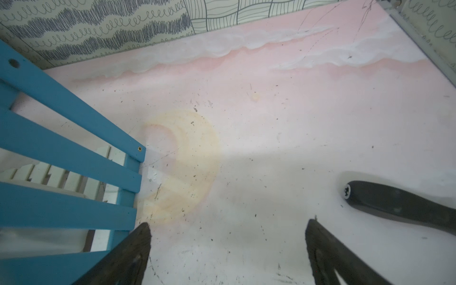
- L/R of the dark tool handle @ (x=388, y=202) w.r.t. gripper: Right
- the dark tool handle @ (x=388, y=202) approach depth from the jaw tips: 32mm
